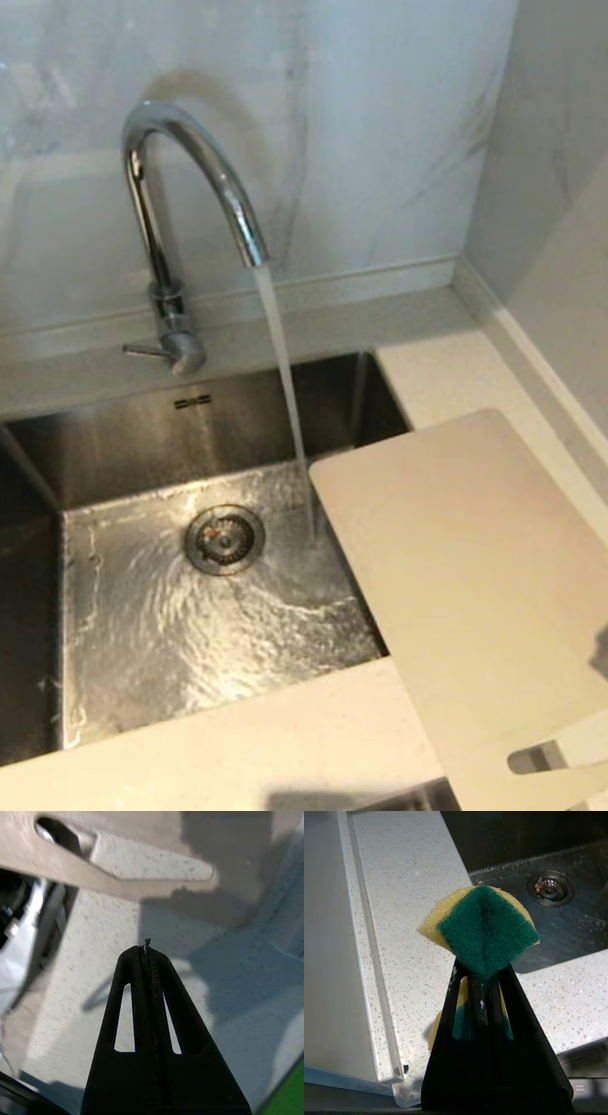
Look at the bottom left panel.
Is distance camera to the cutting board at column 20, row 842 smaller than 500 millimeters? yes
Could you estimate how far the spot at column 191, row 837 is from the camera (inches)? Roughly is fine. about 10 inches
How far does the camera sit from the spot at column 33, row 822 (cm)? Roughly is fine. about 24 centimeters
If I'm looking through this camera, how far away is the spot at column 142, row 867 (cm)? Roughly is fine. about 26 centimeters
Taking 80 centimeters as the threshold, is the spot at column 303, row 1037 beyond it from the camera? no
